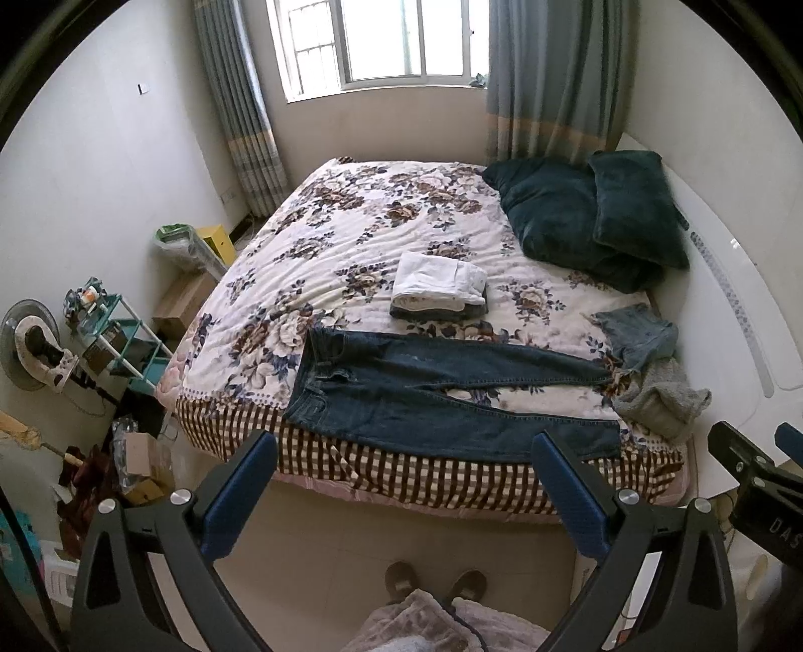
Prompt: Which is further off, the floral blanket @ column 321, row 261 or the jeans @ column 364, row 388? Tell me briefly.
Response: Looks like the floral blanket.

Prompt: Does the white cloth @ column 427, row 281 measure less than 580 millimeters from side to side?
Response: yes

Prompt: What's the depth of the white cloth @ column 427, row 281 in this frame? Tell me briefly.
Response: Maybe 933 millimeters.

